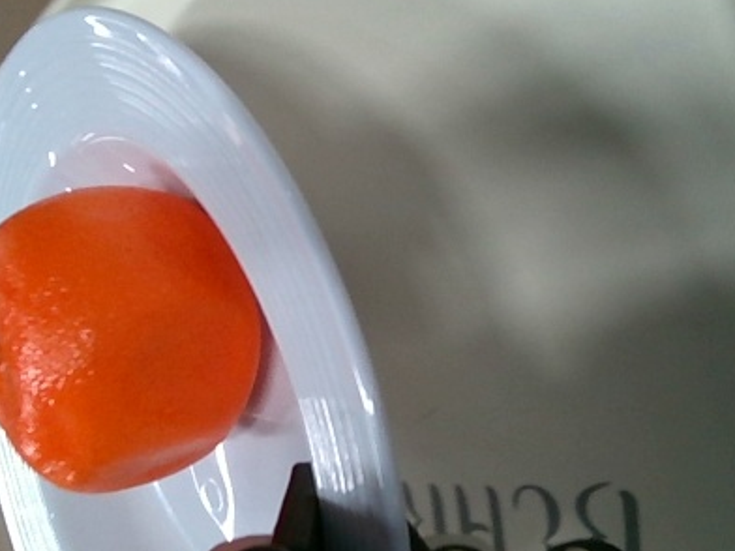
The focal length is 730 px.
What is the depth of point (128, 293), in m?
0.163
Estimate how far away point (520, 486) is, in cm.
18.9
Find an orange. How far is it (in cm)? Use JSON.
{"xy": [115, 310], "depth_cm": 16.1}
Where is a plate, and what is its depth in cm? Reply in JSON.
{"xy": [98, 98], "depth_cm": 18.2}
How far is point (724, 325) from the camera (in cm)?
14.2
